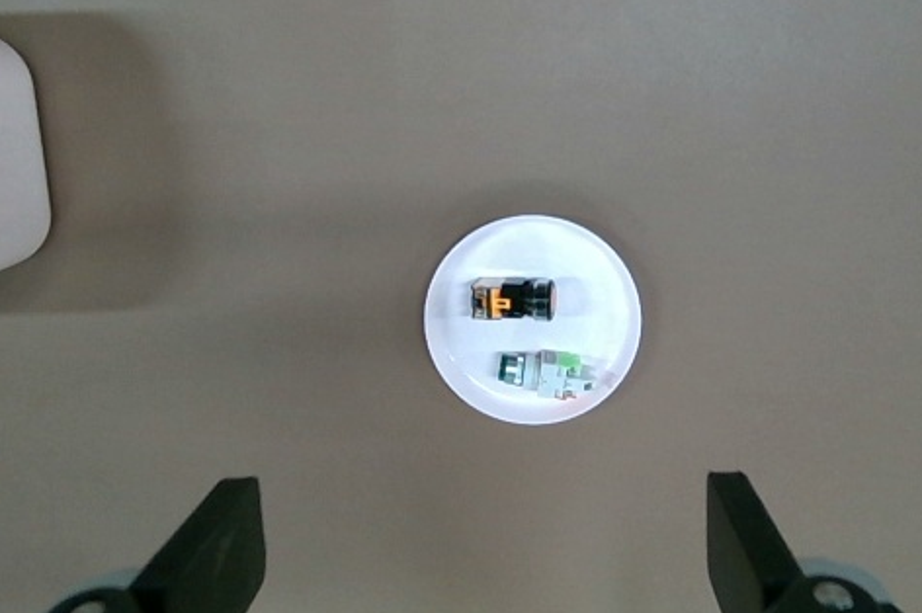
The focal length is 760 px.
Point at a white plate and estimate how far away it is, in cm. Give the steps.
Pixel: (598, 270)
Edges: (424, 320), (641, 320)
Size in the image = 641 - 424 = 217 px
True size: about 18.5 cm
Depth = focal length * true size / size in the image = 760 * 18.5 / 217 = 64.8 cm
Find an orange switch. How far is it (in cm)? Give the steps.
Pixel: (512, 303)
Edges: (471, 298), (553, 298)
Size in the image = 553 - 471 = 82 px
True size: about 6.8 cm
Depth = focal length * true size / size in the image = 760 * 6.8 / 82 = 63.0 cm
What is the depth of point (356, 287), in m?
0.659
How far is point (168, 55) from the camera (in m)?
0.631
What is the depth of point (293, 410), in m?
0.677
